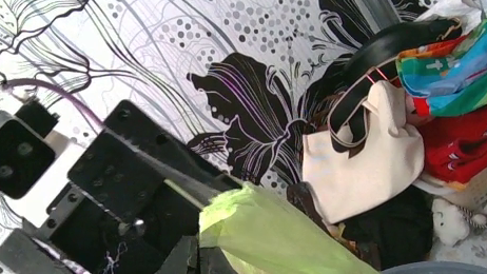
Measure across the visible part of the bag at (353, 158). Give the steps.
Actual span ≈ 24.0 cm
Endpoints: (310, 186), (408, 124)
Apparent span = √((408 - 310)² + (186 - 124)²) = 116 px
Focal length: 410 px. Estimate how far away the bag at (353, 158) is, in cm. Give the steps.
Depth = focal length · actual span / apparent span = 410 · 24.0 / 116 = 84.8 cm
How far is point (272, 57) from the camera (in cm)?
87.9
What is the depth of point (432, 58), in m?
0.743
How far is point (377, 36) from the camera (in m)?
0.787
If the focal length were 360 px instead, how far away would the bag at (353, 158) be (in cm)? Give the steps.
Depth = focal length · actual span / apparent span = 360 · 24.0 / 116 = 74.5 cm
